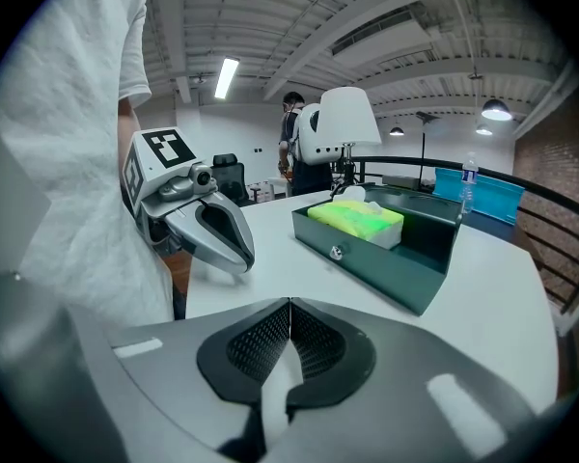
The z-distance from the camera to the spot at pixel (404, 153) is 3665 mm.
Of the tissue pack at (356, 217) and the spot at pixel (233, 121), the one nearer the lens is the tissue pack at (356, 217).
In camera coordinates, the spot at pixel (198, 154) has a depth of 149 mm.
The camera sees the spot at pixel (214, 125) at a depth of 2769 mm.
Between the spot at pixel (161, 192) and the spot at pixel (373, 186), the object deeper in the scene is the spot at pixel (373, 186).
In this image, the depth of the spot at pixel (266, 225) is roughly 368 mm.
